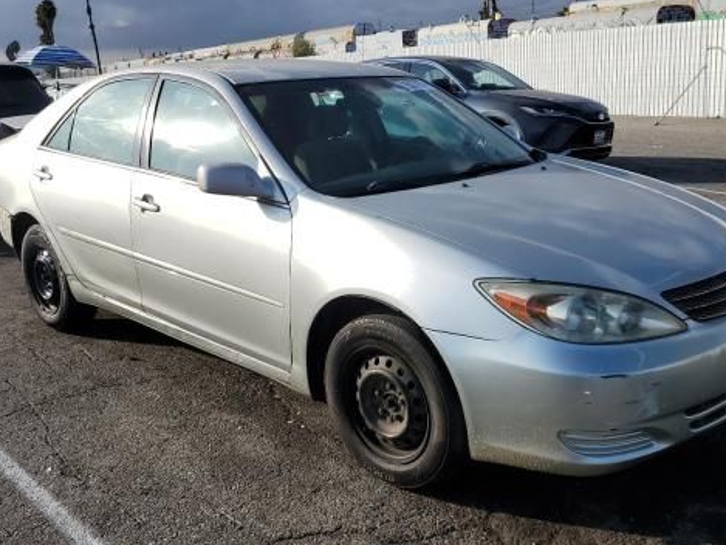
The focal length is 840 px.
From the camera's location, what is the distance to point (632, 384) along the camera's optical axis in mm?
2709

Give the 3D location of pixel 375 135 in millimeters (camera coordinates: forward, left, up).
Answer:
(4110, -61, 671)

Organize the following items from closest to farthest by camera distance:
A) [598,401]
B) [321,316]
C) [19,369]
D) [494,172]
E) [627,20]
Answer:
[598,401], [321,316], [494,172], [19,369], [627,20]

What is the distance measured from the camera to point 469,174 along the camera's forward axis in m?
3.97

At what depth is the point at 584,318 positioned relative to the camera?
2.78 metres

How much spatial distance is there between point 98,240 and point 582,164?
2.66 m

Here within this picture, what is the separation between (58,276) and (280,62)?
195cm

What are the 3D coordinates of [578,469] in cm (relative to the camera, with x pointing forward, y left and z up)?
(282, -73, -67)

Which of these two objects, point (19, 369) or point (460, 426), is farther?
point (19, 369)

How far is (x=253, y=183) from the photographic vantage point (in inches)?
139

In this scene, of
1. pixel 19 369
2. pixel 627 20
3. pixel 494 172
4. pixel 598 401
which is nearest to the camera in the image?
pixel 598 401

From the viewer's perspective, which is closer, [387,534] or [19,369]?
[387,534]

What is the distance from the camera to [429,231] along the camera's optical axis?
3.11m

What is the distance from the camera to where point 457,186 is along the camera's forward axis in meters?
3.69

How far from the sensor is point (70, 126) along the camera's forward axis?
16.7ft

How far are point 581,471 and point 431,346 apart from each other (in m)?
0.66

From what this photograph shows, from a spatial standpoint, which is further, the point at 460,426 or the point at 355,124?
the point at 355,124

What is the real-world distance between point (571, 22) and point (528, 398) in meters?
30.2

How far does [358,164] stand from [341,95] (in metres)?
0.58

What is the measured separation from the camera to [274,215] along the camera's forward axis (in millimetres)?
3554

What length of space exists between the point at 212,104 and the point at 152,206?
59cm

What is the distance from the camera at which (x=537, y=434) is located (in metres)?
2.81

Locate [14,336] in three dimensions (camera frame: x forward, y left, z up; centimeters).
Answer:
(550, 224, -41)
